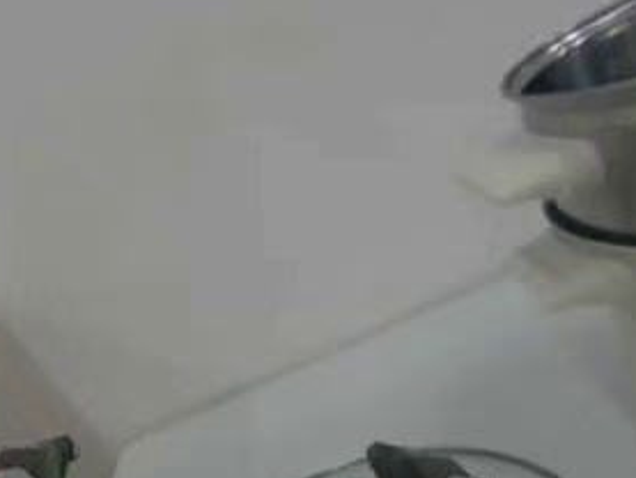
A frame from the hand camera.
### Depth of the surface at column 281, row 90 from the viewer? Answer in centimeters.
approx. 70 cm

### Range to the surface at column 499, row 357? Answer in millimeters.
approx. 626 mm

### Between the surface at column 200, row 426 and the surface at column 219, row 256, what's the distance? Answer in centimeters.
approx. 17 cm

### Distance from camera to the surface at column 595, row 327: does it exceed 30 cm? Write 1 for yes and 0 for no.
1

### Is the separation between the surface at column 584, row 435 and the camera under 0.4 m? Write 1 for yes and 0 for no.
0

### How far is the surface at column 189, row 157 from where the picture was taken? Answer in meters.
approx. 0.71 m

